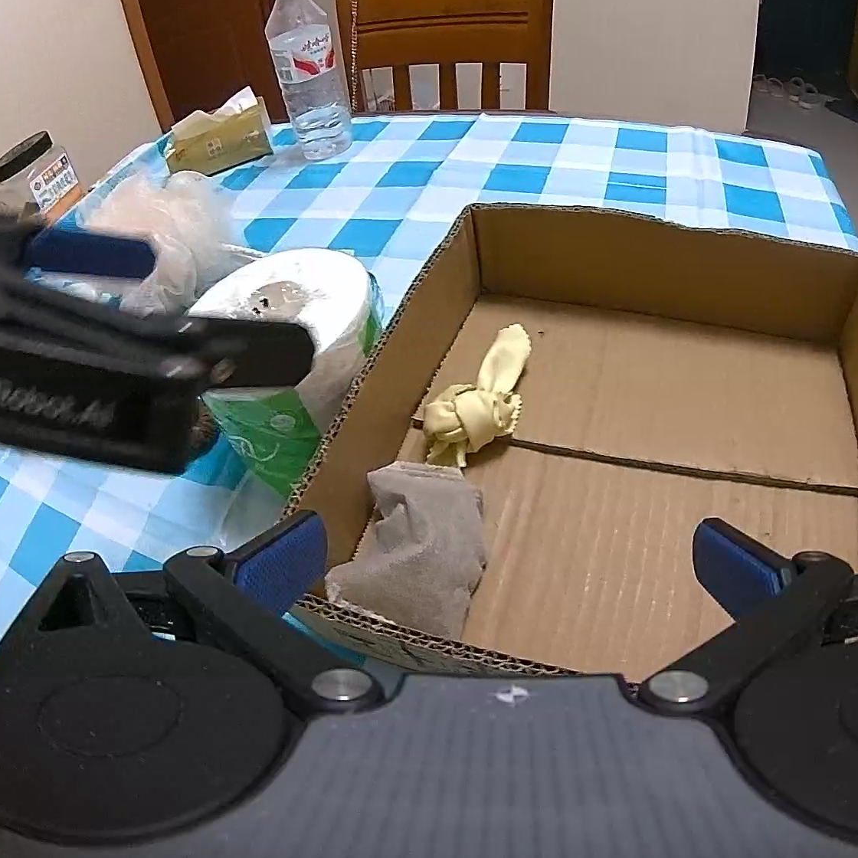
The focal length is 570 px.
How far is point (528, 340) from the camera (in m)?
0.320
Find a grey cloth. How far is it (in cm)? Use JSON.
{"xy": [414, 569], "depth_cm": 22.5}
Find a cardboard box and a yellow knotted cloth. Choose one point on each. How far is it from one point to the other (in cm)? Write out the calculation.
Cardboard box: pixel (704, 371), depth ~ 32.3 cm
Yellow knotted cloth: pixel (465, 417), depth ~ 27.5 cm
Gap in the image plane ~ 13.7 cm
Depth gap = 32.3 - 27.5 = 4.8 cm
Total distance = sqrt(gap in the image plane**2 + depth gap**2) = sqrt(13.7**2 + 4.8**2) = 14.5 cm
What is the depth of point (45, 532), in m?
0.284
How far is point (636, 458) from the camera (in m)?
0.287
